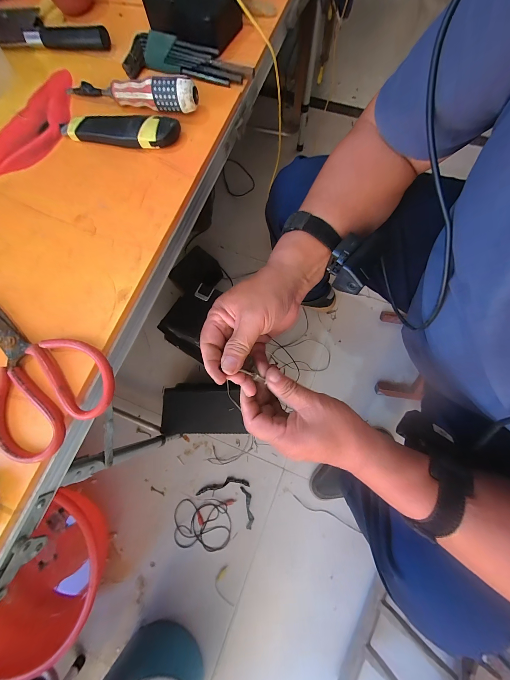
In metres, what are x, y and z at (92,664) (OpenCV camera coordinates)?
(-0.403, 0.807, 0.601)

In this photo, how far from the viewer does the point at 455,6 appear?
0.550 ft

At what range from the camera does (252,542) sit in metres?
0.660

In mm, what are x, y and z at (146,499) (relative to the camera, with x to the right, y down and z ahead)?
(-312, 455, 693)

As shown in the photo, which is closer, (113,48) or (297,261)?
(297,261)

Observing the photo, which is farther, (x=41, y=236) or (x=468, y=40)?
(x=41, y=236)

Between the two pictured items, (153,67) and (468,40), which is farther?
(153,67)

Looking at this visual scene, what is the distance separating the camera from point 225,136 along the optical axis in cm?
33.0

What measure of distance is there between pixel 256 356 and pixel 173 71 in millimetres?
412

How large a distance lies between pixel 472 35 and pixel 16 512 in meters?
0.508

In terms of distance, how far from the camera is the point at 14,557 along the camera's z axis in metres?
0.225

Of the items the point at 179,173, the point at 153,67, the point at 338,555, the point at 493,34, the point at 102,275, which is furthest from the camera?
the point at 338,555

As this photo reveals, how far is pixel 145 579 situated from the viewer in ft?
2.089

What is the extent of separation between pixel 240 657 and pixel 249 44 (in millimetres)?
1250

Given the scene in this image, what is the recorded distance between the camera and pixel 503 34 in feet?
0.489

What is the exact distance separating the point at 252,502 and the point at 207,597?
247 millimetres

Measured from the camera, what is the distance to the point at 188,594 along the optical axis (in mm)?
631

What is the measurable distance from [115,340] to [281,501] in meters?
0.655

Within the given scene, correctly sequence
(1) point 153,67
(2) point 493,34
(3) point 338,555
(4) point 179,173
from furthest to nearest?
1. (3) point 338,555
2. (1) point 153,67
3. (4) point 179,173
4. (2) point 493,34

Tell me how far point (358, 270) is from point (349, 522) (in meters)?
0.720

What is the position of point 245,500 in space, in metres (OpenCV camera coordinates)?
(-0.028, 0.453, 0.682)

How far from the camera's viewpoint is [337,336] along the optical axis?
2.556 feet

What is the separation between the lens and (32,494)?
22.3 cm
